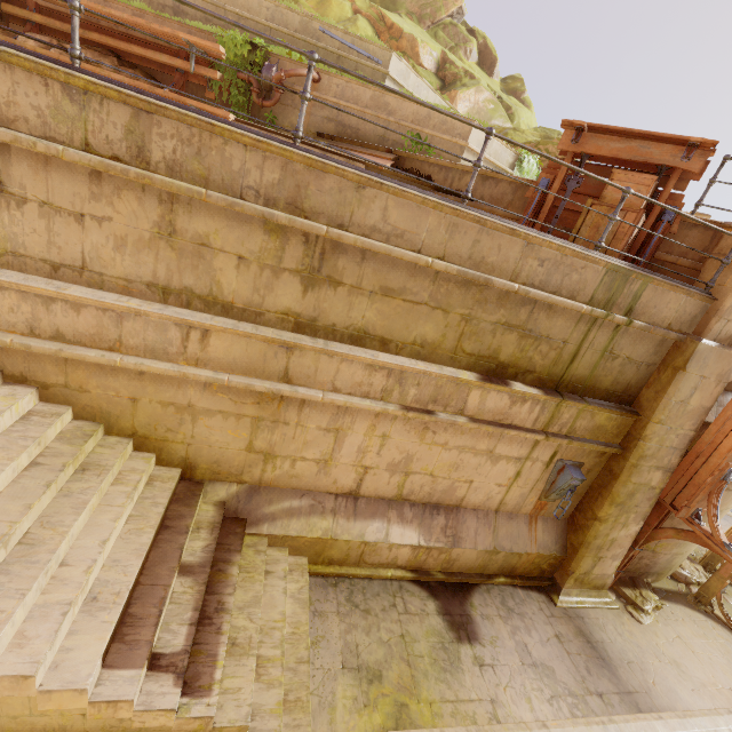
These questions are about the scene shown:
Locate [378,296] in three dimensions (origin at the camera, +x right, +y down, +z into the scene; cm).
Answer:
(16, -93, 491)

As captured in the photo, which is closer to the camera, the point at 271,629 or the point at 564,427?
the point at 271,629

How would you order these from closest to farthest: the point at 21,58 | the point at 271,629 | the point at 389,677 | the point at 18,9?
the point at 21,58 < the point at 271,629 < the point at 389,677 < the point at 18,9

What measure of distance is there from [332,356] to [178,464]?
2779 millimetres

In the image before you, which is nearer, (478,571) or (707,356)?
(707,356)

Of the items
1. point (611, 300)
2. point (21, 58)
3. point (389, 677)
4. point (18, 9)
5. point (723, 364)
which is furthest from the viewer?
point (18, 9)

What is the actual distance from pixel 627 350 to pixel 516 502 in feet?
10.7

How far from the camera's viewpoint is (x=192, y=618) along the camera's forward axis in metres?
4.02

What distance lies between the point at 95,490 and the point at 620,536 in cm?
852

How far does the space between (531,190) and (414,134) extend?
166 inches

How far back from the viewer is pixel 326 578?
6.07 meters

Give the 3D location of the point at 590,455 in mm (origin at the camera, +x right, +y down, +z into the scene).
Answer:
(4056, 1620, 6605)

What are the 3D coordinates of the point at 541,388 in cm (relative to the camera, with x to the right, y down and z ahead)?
(285, 36, 595)

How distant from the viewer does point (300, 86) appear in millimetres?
9609

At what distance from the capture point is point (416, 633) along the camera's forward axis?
5.69 meters

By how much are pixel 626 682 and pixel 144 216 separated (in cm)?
976

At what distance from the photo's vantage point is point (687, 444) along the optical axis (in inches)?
252

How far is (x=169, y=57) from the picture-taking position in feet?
30.5

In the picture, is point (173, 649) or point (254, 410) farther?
point (254, 410)

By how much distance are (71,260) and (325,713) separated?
616 cm

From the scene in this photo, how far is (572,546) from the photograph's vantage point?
706cm

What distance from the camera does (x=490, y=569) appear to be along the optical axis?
691 centimetres

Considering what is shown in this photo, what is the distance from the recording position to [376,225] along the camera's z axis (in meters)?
4.51
